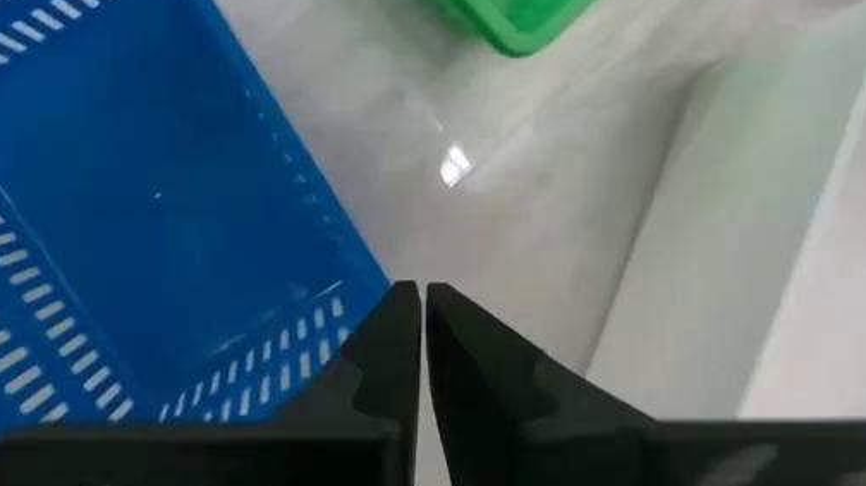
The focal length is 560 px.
Input: Of the two sideways gaps around the bright blue basket at (x=86, y=227), is the gap to the left border the larger one?
Output: no
Input: Swinging the camera to the left, is the bright blue basket at (x=86, y=227) lost from view later or earlier than the middle of the current shot?
Output: later
